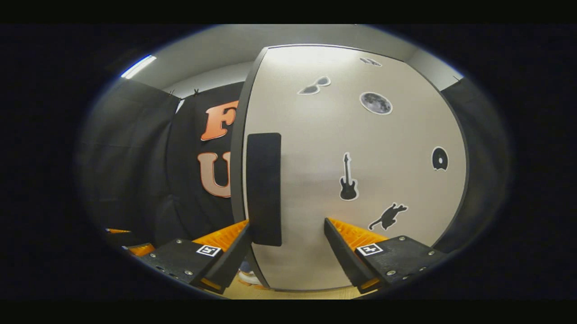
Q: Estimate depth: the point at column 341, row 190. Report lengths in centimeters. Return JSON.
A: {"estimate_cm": 14.5}
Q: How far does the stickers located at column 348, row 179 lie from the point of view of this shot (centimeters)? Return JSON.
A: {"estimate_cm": 14.4}
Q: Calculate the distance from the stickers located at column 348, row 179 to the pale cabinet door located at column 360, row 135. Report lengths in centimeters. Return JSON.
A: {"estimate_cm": 6.3}
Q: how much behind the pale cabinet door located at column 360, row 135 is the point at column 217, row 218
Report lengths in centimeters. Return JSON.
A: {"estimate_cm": 34.2}
